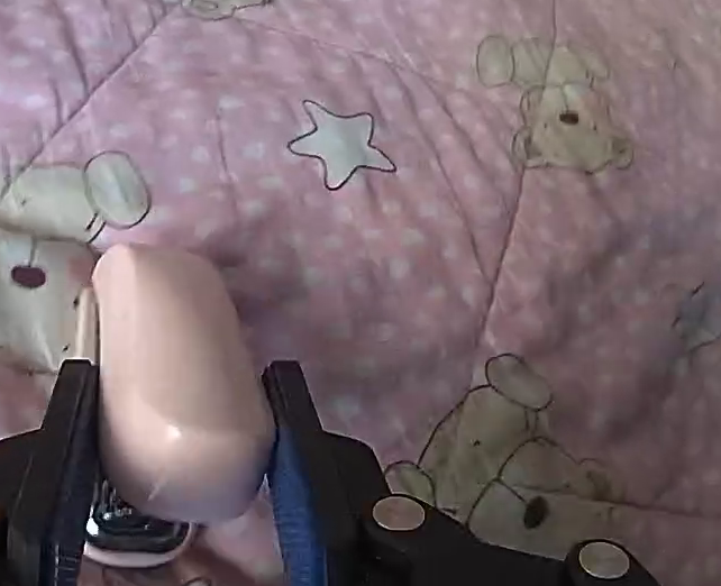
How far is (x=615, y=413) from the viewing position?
0.177m

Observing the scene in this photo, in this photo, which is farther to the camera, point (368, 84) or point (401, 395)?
point (368, 84)

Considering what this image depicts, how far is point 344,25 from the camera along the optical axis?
209 millimetres

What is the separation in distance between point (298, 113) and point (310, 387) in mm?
78

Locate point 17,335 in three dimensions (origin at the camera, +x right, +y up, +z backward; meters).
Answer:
(-0.069, -0.010, -0.129)

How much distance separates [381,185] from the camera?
18.3 centimetres

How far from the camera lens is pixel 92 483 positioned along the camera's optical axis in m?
0.095

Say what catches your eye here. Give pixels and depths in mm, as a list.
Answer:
- pink stapler [173,397]: 99 mm

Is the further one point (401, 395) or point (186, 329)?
point (401, 395)

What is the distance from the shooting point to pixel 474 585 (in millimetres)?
73

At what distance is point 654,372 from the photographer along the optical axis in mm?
189

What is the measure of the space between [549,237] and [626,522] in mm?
82

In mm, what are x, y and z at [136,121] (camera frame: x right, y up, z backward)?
(-56, 43, -165)

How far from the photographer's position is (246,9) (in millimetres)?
198

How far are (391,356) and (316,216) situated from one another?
0.040 m

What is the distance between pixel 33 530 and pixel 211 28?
16.0 cm

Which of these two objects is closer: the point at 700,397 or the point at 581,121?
the point at 700,397

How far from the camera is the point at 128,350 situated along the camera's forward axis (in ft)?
0.347
